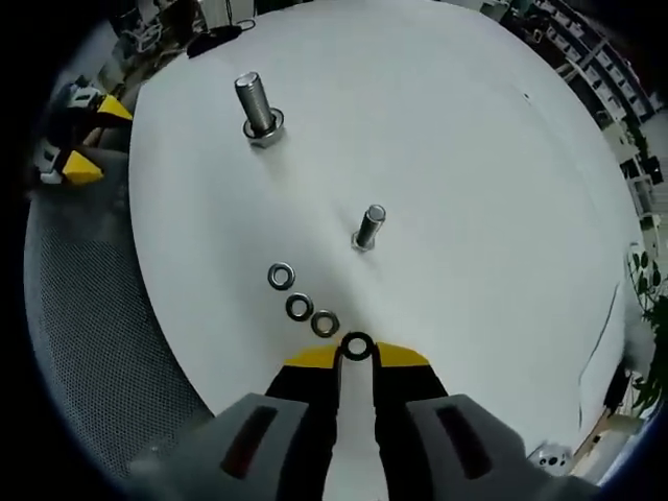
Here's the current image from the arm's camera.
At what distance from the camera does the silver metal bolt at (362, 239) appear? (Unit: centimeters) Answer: 13.5
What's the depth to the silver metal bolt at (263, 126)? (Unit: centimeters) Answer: 14.9
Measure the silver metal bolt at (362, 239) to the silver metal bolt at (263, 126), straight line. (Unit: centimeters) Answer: 12.1
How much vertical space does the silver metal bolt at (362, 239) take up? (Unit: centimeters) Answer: 6.0
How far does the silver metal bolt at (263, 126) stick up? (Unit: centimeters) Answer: 6.8
